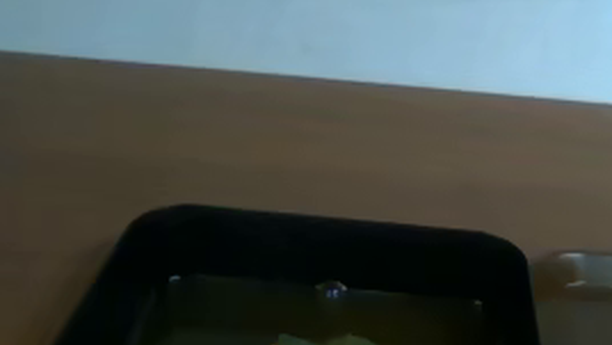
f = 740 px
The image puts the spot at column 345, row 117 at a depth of 22.2in.
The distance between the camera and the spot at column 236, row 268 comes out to 15.3in.
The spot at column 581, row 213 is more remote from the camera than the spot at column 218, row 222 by 3.0in.
